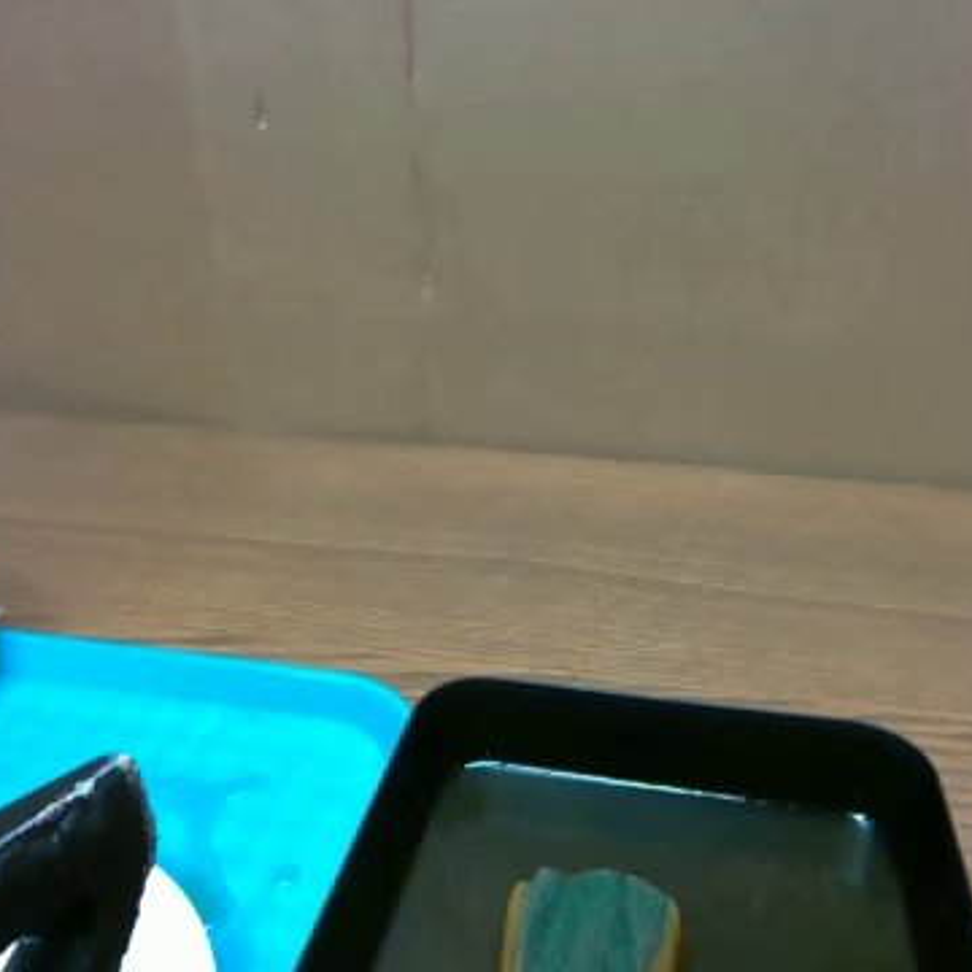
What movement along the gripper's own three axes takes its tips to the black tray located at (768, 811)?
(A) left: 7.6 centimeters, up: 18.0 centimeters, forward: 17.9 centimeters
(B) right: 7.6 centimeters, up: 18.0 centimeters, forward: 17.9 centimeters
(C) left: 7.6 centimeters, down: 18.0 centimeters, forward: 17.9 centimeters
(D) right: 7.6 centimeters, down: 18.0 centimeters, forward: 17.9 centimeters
(D) right: 7.6 centimeters, down: 18.0 centimeters, forward: 17.9 centimeters
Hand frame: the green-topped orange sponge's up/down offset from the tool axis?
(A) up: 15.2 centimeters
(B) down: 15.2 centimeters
(B) down: 15.2 centimeters
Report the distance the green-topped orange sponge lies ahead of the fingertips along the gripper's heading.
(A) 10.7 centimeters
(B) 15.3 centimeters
(A) 10.7 centimeters
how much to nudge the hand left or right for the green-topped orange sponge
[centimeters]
Right: 0.8 centimeters
